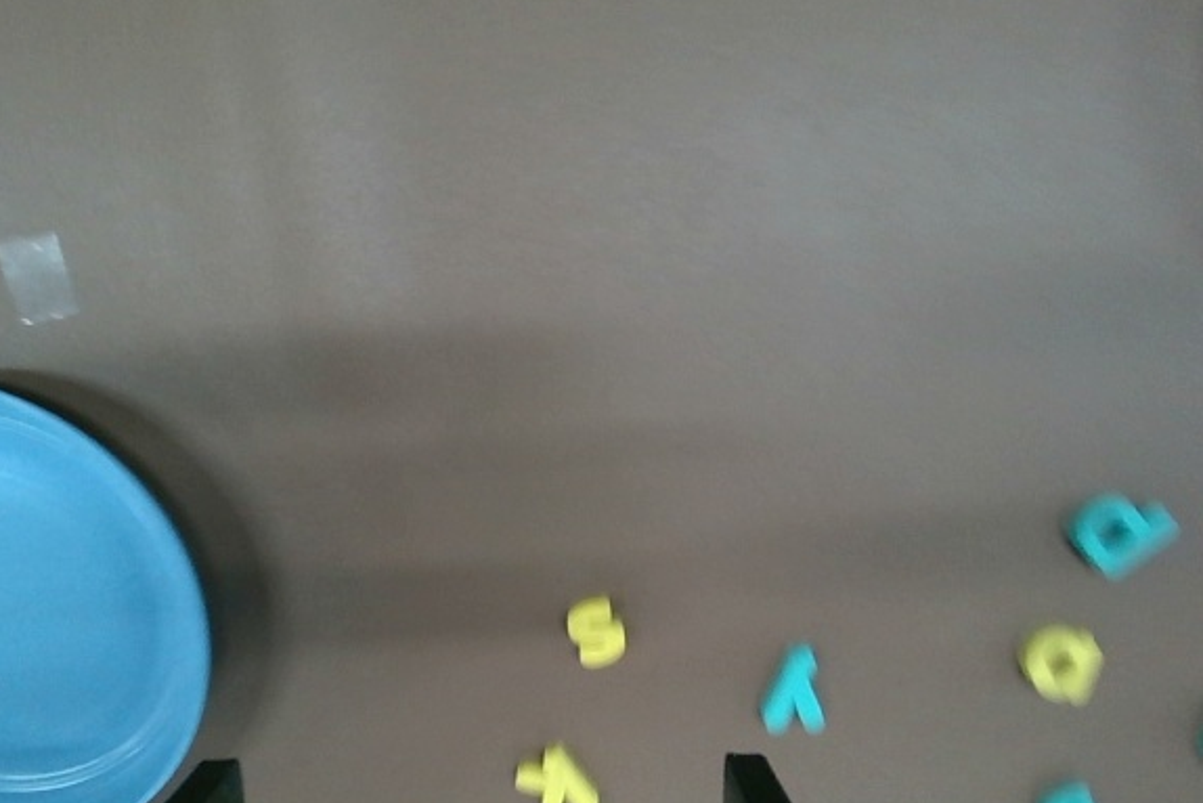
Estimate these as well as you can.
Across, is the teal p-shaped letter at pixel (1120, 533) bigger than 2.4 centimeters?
yes
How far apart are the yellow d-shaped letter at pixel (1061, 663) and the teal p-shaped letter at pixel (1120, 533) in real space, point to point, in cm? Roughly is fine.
6 centimeters
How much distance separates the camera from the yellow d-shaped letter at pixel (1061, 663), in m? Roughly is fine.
0.32 meters
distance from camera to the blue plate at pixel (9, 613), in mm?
325 millimeters
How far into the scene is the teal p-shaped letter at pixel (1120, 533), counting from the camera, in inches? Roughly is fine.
12 inches
